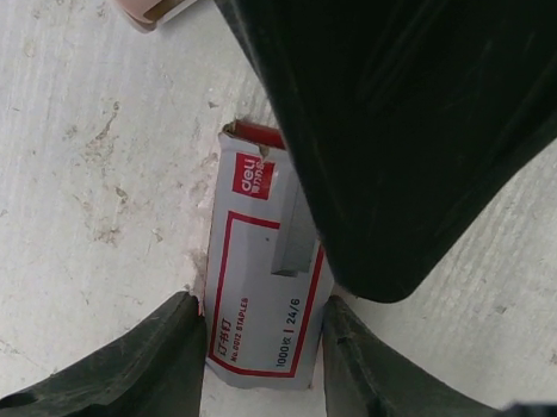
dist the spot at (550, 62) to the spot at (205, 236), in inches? Looks like 4.3 inches.
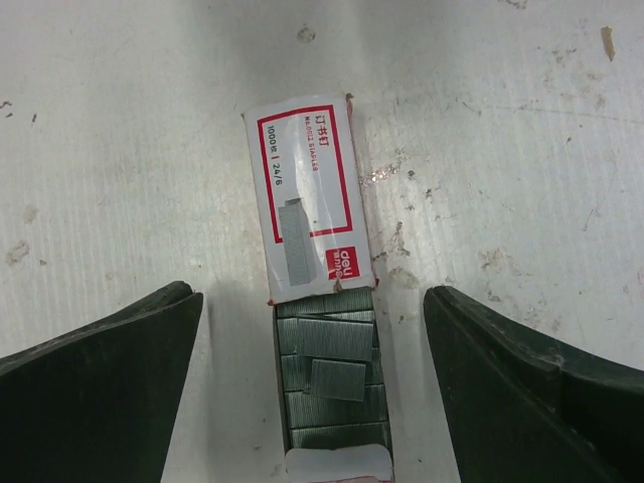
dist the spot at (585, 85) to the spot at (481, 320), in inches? Looks like 4.2 inches.
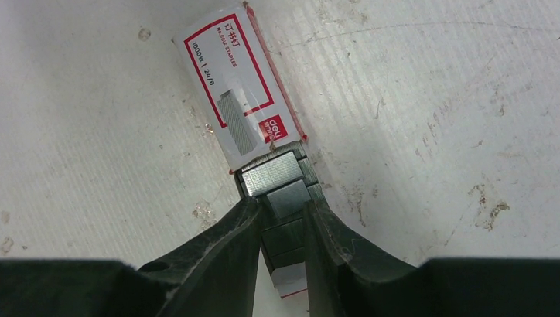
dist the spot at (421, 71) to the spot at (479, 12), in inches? Looks like 1.4 inches.
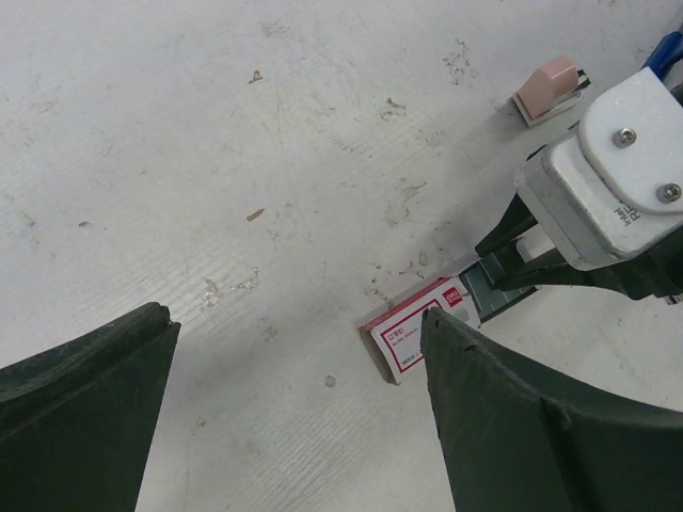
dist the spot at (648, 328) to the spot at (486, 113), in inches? Looks like 7.8 inches.
